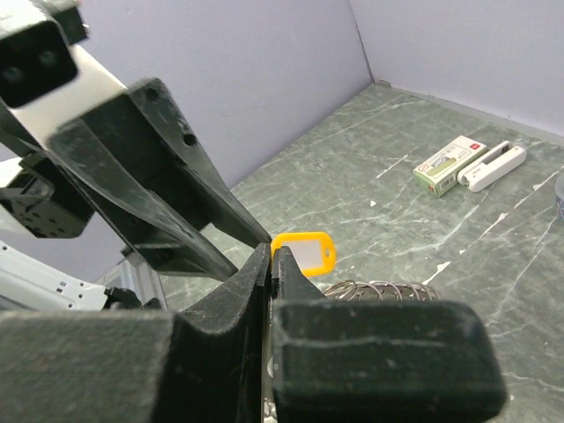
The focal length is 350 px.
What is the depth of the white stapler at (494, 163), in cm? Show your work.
Physical span: about 10.3 cm
Endpoints: (464, 184), (520, 147)
Span in the image = sqrt((520 - 464)^2 + (184 - 147)^2) = 67 px
Depth = focal length * physical span / span in the image = 350 * 10.3 / 67 = 53.8 cm
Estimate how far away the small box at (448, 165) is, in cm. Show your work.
Physical span: about 11.8 cm
Endpoints: (422, 186), (478, 142)
Span in the image = sqrt((478 - 422)^2 + (186 - 142)^2) = 71 px
Depth = focal length * physical span / span in the image = 350 * 11.8 / 71 = 58.2 cm
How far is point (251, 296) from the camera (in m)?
0.09
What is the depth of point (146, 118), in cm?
19.3
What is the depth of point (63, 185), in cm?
27.7
